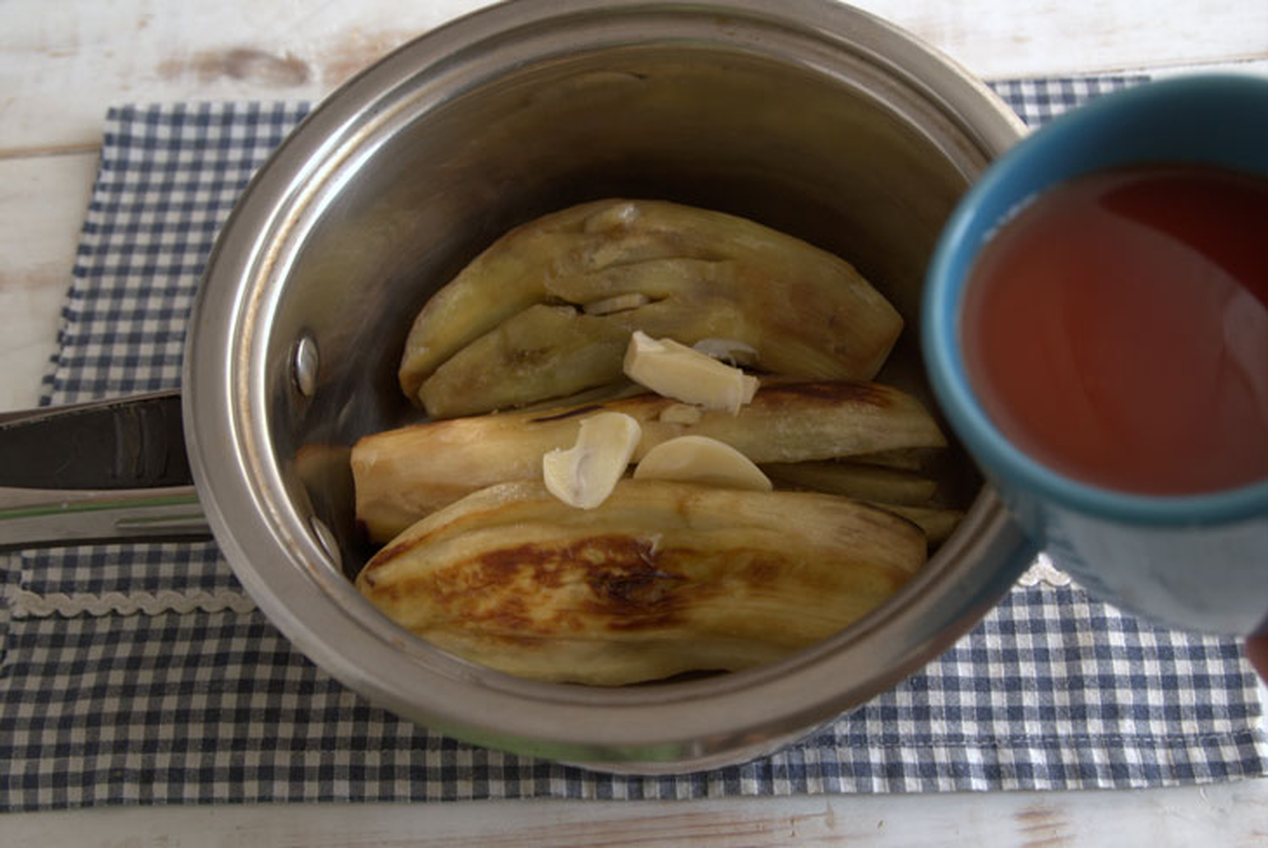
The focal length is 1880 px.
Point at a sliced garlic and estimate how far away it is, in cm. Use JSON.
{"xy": [702, 464], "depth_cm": 41.8}
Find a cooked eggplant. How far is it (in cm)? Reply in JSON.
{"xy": [523, 443], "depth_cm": 43.0}
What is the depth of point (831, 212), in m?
0.462
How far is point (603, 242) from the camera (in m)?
0.447
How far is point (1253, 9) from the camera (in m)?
0.536
